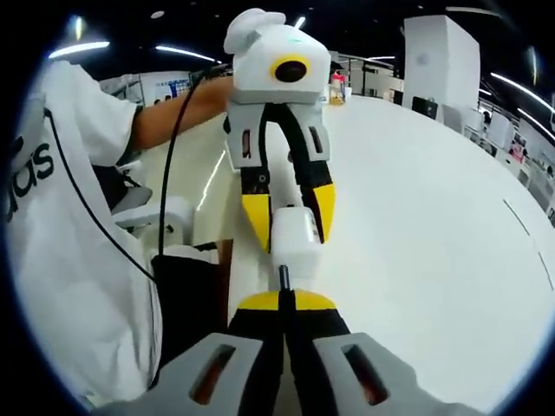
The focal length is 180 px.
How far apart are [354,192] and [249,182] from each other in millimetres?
147

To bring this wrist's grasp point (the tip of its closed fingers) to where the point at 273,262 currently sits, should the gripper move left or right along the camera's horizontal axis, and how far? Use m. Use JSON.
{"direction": "left", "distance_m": 0.022}

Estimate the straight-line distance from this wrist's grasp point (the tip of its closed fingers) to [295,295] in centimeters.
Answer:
2.6

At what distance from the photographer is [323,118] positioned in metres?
0.554

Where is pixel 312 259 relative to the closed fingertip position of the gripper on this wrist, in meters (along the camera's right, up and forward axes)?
(0.007, 0.021, 0.001)

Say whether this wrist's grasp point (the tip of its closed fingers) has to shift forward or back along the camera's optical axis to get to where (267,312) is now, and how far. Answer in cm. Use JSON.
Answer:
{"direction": "back", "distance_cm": 4.8}

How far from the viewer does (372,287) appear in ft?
0.429

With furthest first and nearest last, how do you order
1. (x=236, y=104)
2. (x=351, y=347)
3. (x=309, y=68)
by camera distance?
(x=236, y=104), (x=309, y=68), (x=351, y=347)

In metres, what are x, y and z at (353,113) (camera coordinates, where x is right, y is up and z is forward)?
(0.274, 0.408, 0.653)

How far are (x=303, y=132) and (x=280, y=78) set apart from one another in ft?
0.184

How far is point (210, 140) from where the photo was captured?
8.838ft

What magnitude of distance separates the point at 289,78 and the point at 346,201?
15.4cm

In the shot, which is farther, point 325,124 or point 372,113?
point 372,113

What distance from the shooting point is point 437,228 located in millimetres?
171

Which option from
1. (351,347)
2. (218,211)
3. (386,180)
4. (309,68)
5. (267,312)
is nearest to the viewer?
(351,347)

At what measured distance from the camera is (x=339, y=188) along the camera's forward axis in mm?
236

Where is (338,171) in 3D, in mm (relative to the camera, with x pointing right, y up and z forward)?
(79, 63, 272)

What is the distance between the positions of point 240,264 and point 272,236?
0.045 meters

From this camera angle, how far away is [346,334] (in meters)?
0.061

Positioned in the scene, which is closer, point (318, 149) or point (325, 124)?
point (318, 149)

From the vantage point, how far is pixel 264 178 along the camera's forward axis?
142 mm

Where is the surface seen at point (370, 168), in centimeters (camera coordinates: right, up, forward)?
(13.9, 7.2, 27.9)

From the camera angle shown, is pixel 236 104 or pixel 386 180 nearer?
pixel 236 104

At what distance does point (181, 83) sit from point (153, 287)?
6.746 metres

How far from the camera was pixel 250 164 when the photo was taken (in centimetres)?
14.0

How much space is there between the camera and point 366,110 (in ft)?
2.469

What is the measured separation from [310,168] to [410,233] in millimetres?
133
